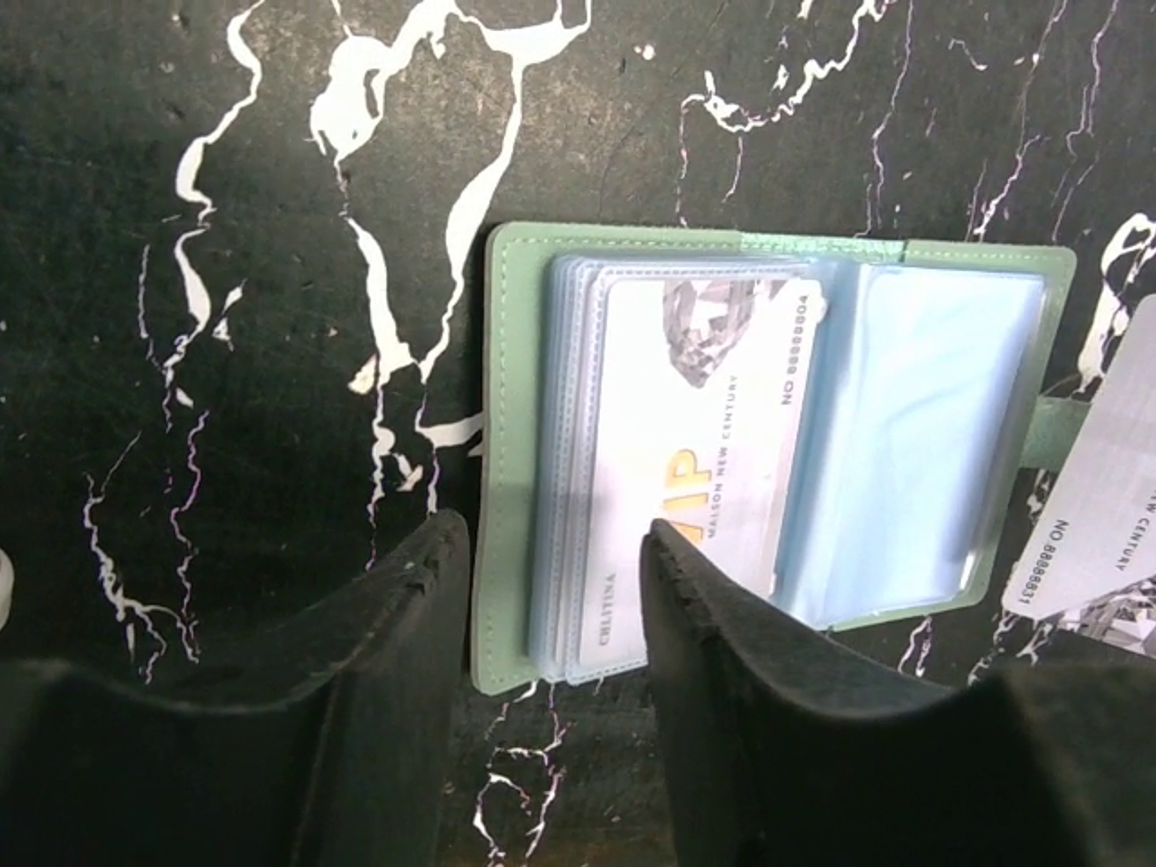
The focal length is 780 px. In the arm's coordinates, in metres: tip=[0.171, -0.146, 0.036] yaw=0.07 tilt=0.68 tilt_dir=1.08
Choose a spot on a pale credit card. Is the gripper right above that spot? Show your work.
Pale credit card: at (707, 338)
Spot straight below the gripper: (519, 502)
Offset right in the picture ≈ 0.038 m
Offset up in the picture ≈ 0.034 m
Picture right, in the arm's axes = (cos(yaw), sin(yaw)) = (cos(0.07), sin(0.07)) = (0.998, 0.070)
Picture up, in the arm's axes = (-sin(yaw), cos(yaw)) = (-0.070, 0.998)
Move = offset right · picture right + offset up · picture up = 0.038 · (0.998, 0.070) + 0.034 · (-0.070, 0.998) = (0.036, 0.037) m
Target = tip + move = (0.171, -0.146) + (0.036, 0.037) = (0.207, -0.109) m
Distance to move = √(0.036² + 0.037²) = 0.052 m
Lined up (within 0.02 m)? 0.052 ≥ 0.02, so no
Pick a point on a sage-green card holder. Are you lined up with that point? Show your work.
Sage-green card holder: at (526, 244)
Spot straight below the gripper: (519, 502)
Offset right in the picture ≈ 0.002 m
Offset up in the picture ≈ 0.053 m
Picture right, in the arm's axes = (cos(yaw), sin(yaw)) = (cos(0.07), sin(0.07)) = (0.998, 0.070)
Picture up, in the arm's axes = (-sin(yaw), cos(yaw)) = (-0.070, 0.998)
Move = offset right · picture right + offset up · picture up = 0.002 · (0.998, 0.070) + 0.053 · (-0.070, 0.998) = (-0.002, 0.053) m
Target = tip + move = (0.171, -0.146) + (-0.002, 0.053) = (0.169, -0.093) m
Distance to move = √((-0.002)² + 0.053²) = 0.053 m
Lined up (within 0.02 m)? 0.053 ≥ 0.02, so no
